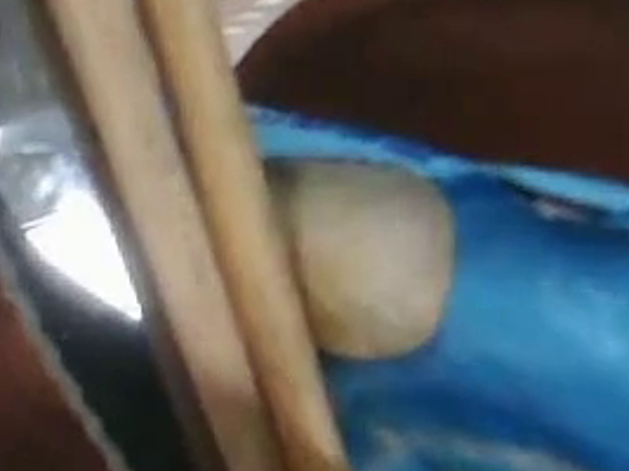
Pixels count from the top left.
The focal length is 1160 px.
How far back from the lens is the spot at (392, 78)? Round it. Roughly 5 inches.
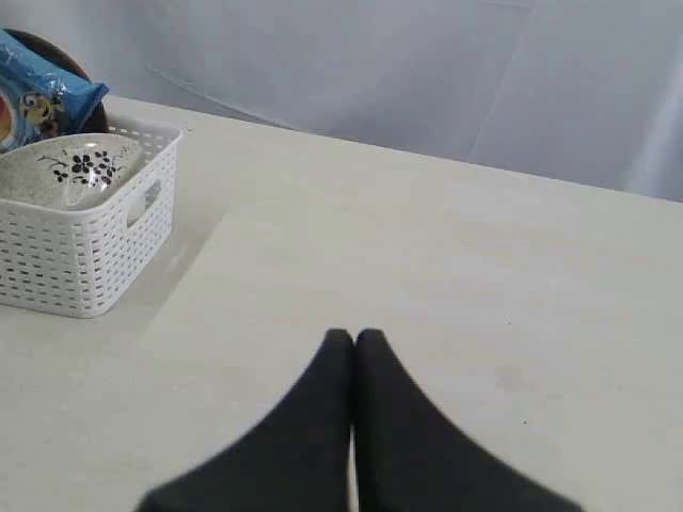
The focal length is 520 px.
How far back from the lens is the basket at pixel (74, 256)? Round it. Roughly 13 inches.
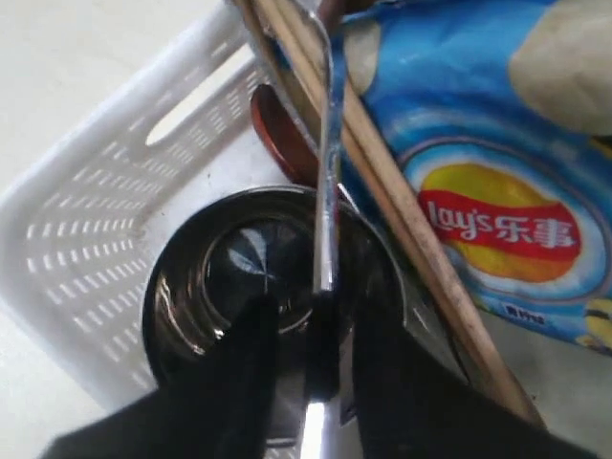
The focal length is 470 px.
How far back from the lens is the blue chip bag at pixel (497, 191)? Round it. Roughly 4 inches.
